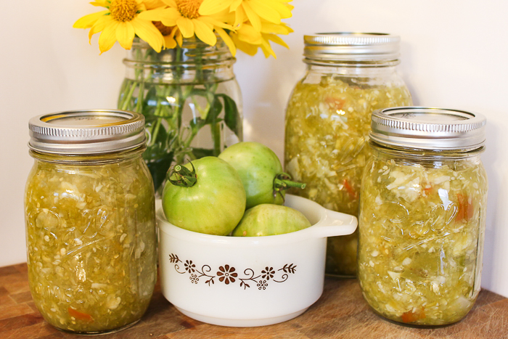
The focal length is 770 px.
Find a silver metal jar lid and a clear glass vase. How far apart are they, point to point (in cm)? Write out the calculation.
Silver metal jar lid: pixel (86, 131), depth: about 46.0 cm
Clear glass vase: pixel (182, 101), depth: about 58.0 cm
Difference in the image plane: about 5.5 cm
Depth difference = 58.0 - 46.0 = 12.0 cm
Straight-line distance = sqrt(difference in the image plane^2 + depth difference^2) = sqrt(5.5^2 + 12.0^2) = 13.2 cm
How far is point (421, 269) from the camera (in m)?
0.49
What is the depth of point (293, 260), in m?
0.50
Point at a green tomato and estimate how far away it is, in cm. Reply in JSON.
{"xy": [259, 173], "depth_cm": 53.9}
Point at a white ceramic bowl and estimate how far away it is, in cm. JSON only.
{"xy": [248, 268], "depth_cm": 49.0}
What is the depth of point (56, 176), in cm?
47.2
